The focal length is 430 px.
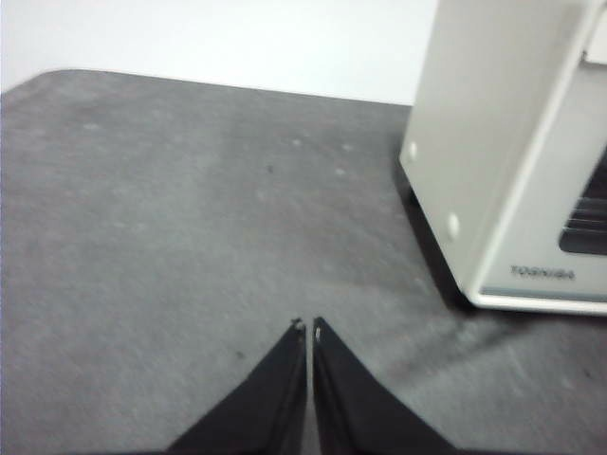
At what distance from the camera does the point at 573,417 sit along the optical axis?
9.63 inches

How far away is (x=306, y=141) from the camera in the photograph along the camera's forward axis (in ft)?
1.762

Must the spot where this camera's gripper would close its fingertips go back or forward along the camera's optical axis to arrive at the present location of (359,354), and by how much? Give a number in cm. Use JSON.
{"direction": "forward", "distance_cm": 14.2}

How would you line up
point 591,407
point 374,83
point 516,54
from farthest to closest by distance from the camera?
1. point 374,83
2. point 591,407
3. point 516,54

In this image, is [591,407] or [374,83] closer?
[591,407]

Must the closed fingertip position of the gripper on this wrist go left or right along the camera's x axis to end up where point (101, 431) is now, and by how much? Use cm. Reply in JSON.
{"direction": "left", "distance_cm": 10.2}

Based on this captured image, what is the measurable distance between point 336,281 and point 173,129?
31.7cm

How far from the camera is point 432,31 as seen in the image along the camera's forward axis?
0.370m

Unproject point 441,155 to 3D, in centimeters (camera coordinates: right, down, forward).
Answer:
(10.0, -5.5, 33.1)

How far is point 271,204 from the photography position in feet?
1.317

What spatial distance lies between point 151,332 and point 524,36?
0.870 feet

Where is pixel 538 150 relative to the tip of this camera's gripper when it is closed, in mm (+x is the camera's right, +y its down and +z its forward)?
(113, -69, 95)

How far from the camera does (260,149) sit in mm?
502

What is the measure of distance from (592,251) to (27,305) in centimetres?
34.5

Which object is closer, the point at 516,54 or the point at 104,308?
the point at 516,54

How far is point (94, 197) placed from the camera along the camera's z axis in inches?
14.83

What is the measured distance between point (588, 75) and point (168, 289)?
267 millimetres

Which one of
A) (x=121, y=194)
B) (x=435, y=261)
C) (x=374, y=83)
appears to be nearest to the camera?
(x=435, y=261)

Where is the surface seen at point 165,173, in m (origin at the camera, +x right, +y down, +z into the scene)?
(-0.144, -0.054, 0.428)

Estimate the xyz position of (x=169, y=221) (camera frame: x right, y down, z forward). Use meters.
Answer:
(-0.118, -0.006, 0.360)

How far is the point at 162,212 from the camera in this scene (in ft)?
1.209

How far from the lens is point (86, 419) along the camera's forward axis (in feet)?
0.699

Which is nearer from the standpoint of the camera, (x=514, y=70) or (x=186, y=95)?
(x=514, y=70)

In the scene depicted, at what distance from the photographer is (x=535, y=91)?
211 millimetres

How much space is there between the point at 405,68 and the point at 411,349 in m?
0.521

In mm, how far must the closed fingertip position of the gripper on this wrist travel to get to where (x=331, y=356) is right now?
29

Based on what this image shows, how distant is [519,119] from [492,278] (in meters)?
0.098
